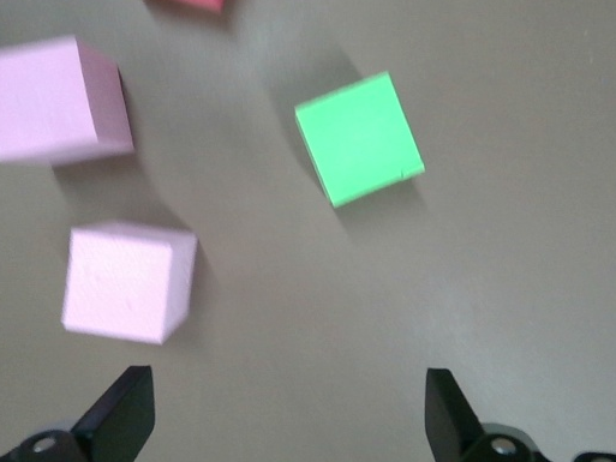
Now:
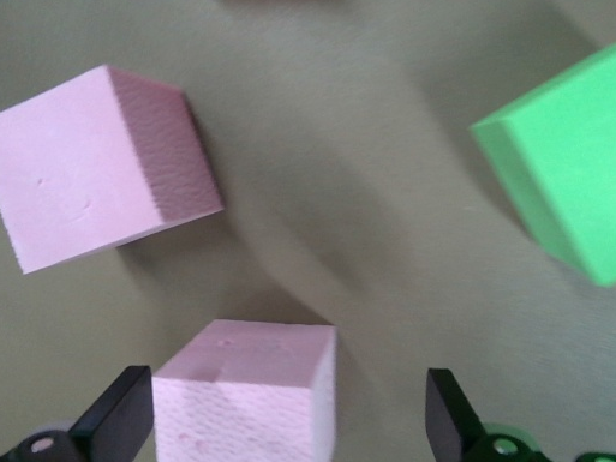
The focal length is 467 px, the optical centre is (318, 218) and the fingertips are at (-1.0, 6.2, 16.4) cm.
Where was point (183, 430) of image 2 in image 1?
[87, 267]
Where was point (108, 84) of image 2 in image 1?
[75, 48]
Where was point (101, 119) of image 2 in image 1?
[67, 68]
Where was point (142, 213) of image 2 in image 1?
[84, 130]
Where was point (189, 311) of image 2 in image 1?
[98, 214]
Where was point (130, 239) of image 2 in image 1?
[69, 155]
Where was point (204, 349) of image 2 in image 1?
[107, 225]
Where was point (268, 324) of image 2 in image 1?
[151, 225]
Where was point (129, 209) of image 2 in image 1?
[76, 127]
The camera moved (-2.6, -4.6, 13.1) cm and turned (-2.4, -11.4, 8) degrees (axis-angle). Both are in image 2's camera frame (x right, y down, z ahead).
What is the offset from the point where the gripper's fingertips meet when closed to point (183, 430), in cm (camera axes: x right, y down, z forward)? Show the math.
Match in image 1: (87, 267)
Lens distortion: small
With the camera's turn undone = (87, 267) rotated by (2.4, 11.4, -8) degrees = (201, 268)
Disparity in y = 268 − 430 = -162 px
Pixels from centre = 268 − 218 = 50 px
Depth = (focal length × move down − pixels from centre × move ahead) ÷ disparity = (467 × (-4.6) − 50 × 13.1) ÷ (-162) = (-2148.2 − 655) ÷ (-162) = -2803.2 ÷ (-162) = 17.3 cm
Right of the camera = (x − centre x) × depth ÷ focal length = (183 − 318) × 17.3 ÷ 467 = -5.0 cm
Down from the camera = (y − centre y) × depth ÷ focal length = (430 − 218) × 17.3 ÷ 467 = 7.9 cm
Offset = (right, down, depth) − fingertips = (-5.0, 7.9, 17.3) − (-1.0, 6.2, 16.4) = (-4.0, 1.7, 0.9) cm
Between the fingers? maybe
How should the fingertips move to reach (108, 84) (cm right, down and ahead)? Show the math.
Match in image 1: (75, 48)
Lens distortion: small
With the camera's turn undone = (75, 48) rotated by (2.4, 11.4, -8) degrees = (160, 68)
Disparity in x = 160 − 108 = 52 px
Pixels from centre = 160 − 318 = -158 px
Depth = (focal length × move right − pixels from centre × move ahead) ÷ disparity = (467 × (-2.6) − (-158) × 13.1) ÷ 52 = (-1214.2 − (-2069.8)) ÷ 52 = 855.6 ÷ 52 = 16.5 cm
Right of the camera = (x − centre x) × depth ÷ focal length = (108 − 318) × 16.5 ÷ 467 = -7.4 cm
Down from the camera = (y − centre y) × depth ÷ focal length = (84 − 218) × 16.5 ÷ 467 = -4.7 cm
Offset = (right, down, depth) − fingertips = (-7.4, -4.7, 16.5) − (-1.0, 6.2, 16.4) = (-6.4, -10.9, 0.1) cm
Between the fingers? no
